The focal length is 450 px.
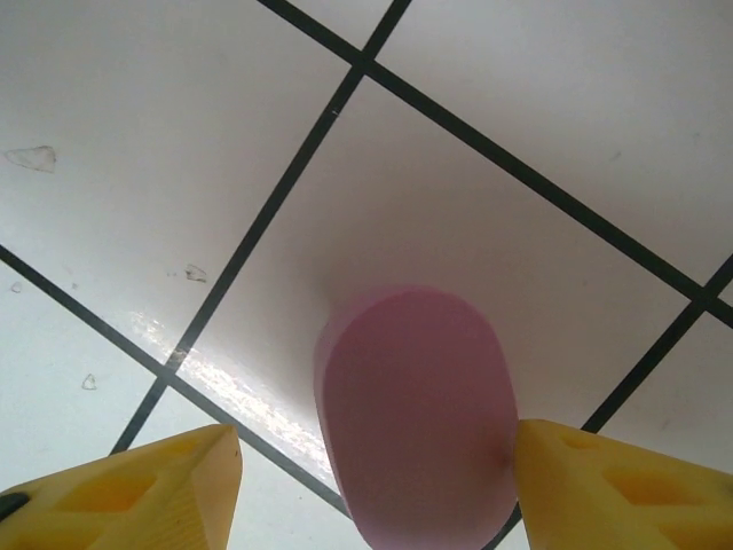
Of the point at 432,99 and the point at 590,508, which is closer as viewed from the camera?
the point at 590,508

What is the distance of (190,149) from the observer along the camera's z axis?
0.119 meters

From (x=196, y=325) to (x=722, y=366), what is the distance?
0.134 metres

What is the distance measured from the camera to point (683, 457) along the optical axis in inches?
4.40

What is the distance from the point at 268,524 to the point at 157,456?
0.069 meters

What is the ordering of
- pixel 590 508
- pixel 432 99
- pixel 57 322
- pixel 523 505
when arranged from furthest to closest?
pixel 57 322, pixel 432 99, pixel 523 505, pixel 590 508

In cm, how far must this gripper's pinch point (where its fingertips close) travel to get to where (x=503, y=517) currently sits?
3.2

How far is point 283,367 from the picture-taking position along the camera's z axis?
0.123 meters

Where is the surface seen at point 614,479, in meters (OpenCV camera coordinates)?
(0.038, 0.031, 0.069)

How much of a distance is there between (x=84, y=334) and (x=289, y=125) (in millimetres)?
85

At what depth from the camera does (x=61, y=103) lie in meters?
0.122

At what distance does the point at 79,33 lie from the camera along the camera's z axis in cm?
11.9

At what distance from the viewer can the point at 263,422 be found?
126mm

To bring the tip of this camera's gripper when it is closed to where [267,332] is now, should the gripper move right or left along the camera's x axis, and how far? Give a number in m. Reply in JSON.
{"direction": "left", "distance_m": 0.029}

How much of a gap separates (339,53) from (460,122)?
34mm

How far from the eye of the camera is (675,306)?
0.353ft

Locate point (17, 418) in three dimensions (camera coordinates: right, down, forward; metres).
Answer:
(-0.107, 0.043, 0.137)

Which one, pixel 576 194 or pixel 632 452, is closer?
pixel 632 452

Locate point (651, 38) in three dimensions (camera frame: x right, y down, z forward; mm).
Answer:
(64, -54, 101)

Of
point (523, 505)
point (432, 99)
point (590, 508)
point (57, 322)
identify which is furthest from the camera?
point (57, 322)

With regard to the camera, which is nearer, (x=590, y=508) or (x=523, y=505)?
(x=590, y=508)

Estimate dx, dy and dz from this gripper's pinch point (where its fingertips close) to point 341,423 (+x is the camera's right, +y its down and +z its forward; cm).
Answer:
(-0.7, -0.5, 0.0)

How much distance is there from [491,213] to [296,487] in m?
0.092

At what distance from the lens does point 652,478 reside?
0.228 ft

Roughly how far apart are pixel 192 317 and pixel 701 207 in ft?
0.428

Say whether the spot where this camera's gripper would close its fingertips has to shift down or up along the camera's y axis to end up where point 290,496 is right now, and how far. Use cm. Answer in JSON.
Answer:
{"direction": "down", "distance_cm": 2.7}

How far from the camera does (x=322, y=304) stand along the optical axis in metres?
0.119
